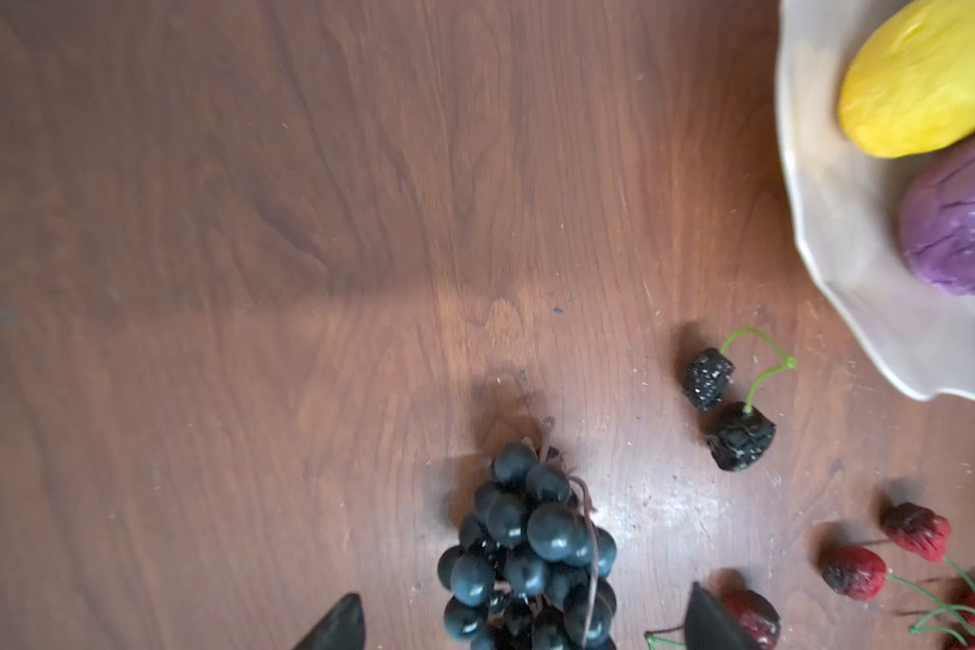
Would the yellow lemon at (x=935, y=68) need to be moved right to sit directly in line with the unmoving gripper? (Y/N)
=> N
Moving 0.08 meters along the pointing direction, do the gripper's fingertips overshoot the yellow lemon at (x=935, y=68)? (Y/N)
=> N
